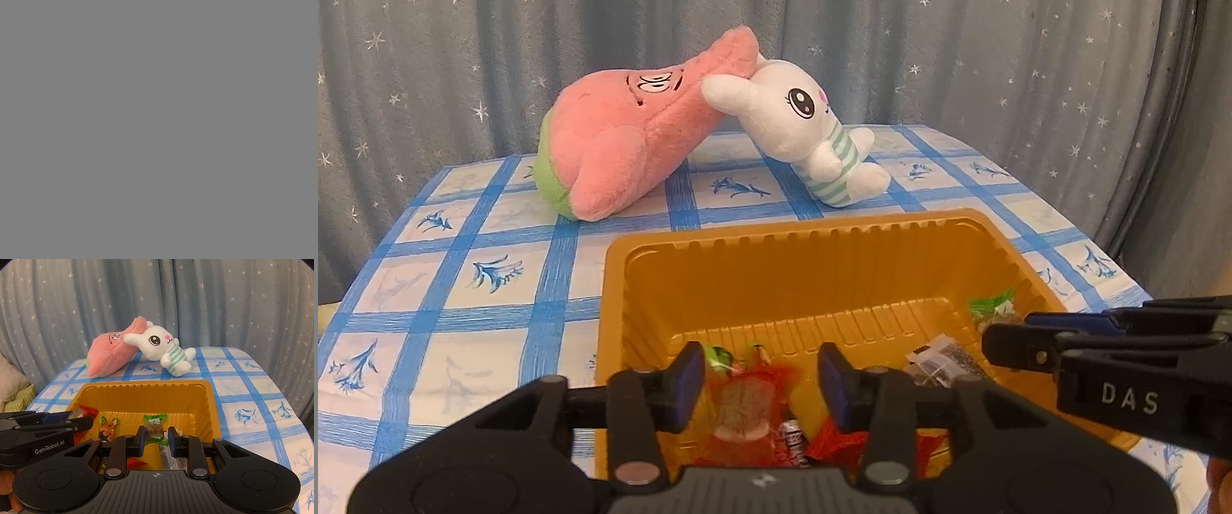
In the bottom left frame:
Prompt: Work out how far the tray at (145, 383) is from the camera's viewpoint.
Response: 27.7 cm

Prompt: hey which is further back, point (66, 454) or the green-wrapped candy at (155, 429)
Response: the green-wrapped candy at (155, 429)

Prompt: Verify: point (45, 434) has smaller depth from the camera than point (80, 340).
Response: yes

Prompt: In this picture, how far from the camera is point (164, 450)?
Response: 21.2 cm

